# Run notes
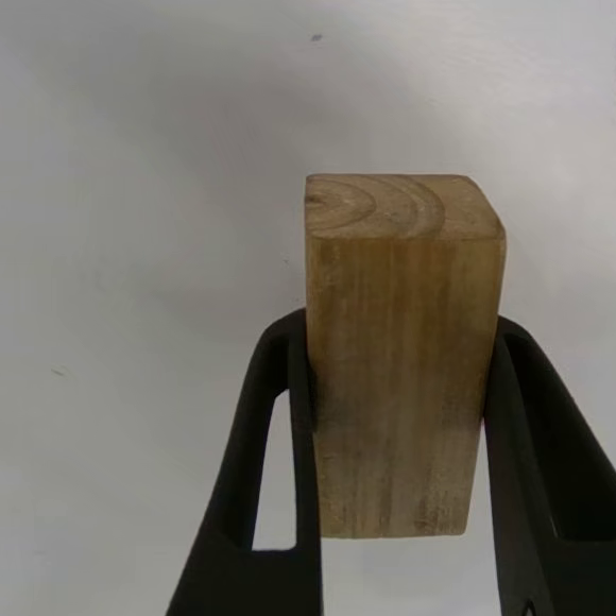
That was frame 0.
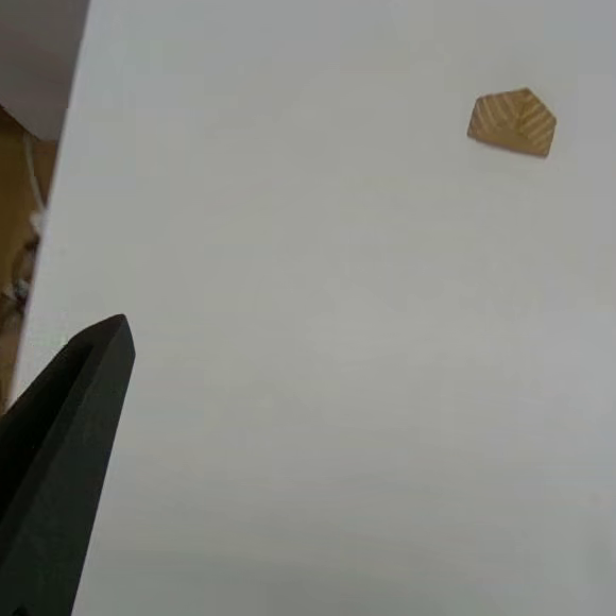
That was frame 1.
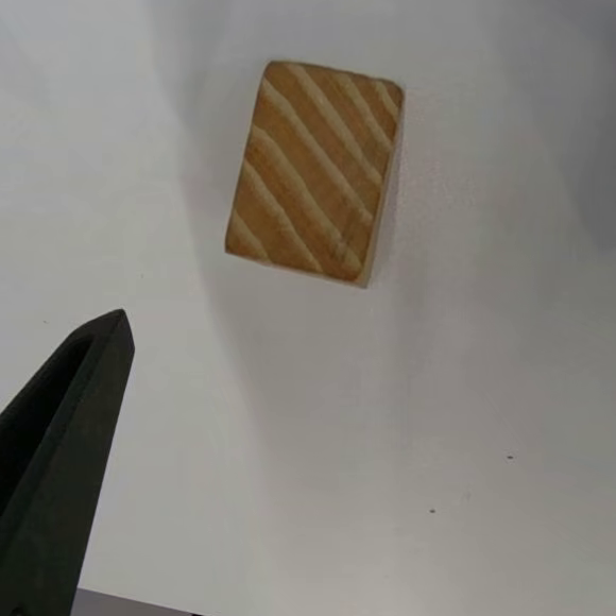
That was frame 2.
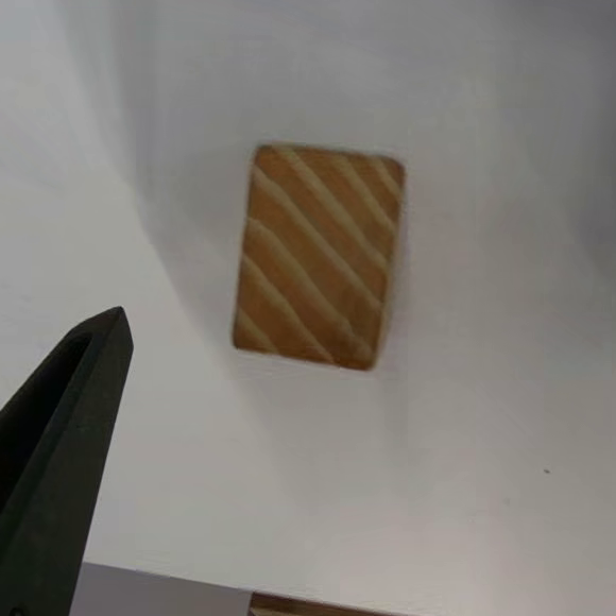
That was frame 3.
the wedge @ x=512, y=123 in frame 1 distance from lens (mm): 385
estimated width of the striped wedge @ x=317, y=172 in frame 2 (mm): 26
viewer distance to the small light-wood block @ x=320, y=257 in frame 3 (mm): 115
